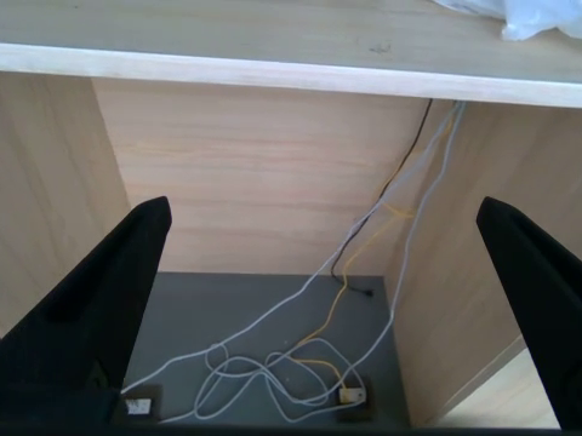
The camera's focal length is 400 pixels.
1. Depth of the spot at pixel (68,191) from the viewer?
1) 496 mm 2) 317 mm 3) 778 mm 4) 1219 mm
3
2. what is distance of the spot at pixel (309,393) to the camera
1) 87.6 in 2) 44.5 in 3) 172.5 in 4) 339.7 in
2
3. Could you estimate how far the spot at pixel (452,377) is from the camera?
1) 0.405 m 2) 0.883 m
2
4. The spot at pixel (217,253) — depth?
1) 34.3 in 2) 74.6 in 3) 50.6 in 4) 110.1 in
3
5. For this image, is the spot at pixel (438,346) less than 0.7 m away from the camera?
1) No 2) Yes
1
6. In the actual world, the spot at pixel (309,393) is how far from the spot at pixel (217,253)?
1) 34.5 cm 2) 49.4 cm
2
